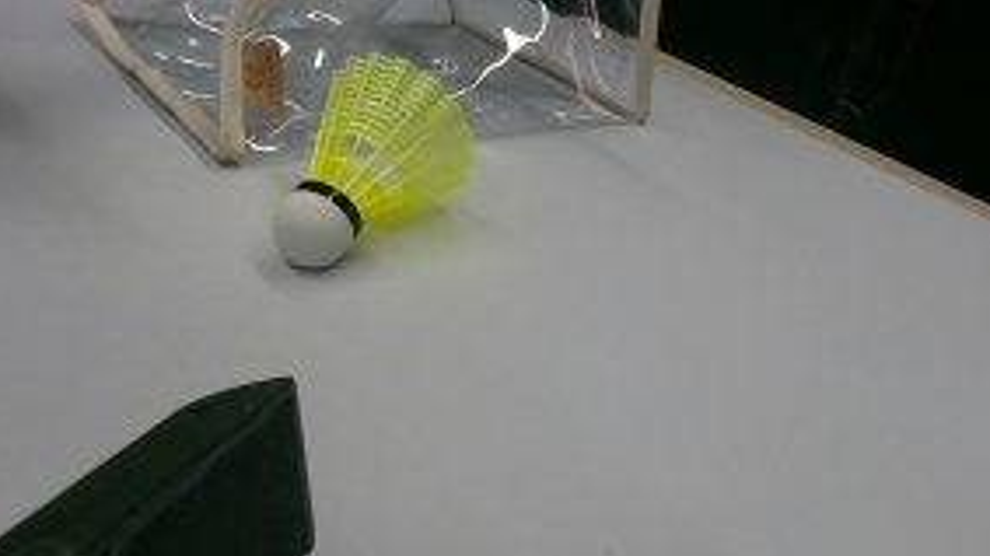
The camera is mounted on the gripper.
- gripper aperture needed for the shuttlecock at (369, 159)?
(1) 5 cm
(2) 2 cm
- (1) 5 cm
